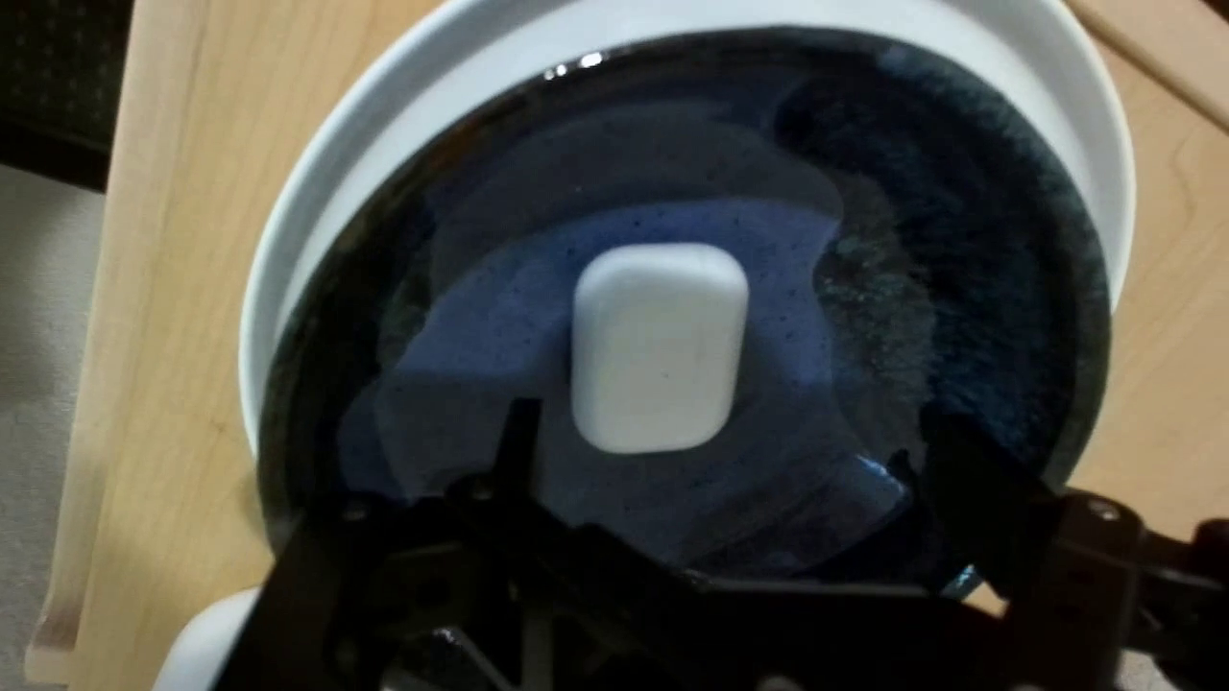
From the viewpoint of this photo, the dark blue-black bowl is 6.2 inches away.
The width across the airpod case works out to 1.8 inches.
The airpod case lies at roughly 7.2 inches from the camera.
